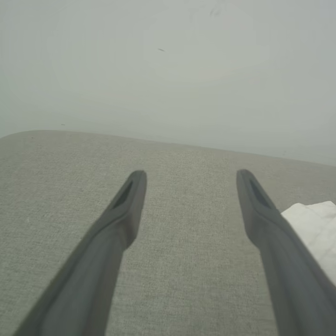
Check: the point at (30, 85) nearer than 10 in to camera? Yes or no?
No

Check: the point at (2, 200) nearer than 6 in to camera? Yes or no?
No

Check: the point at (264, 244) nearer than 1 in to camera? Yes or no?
No

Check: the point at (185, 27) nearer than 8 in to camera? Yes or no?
No

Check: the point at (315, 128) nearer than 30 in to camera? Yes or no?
Yes

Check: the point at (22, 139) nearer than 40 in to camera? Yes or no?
Yes

